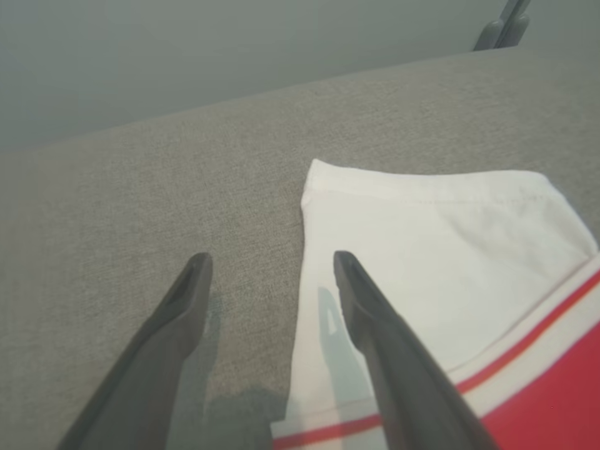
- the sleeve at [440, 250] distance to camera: 14.9 centimeters
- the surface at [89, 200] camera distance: 16.1 centimeters
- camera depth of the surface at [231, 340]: 12.4 centimeters
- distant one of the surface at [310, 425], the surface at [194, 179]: the surface at [194, 179]
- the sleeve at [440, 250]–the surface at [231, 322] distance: 10.3 centimeters
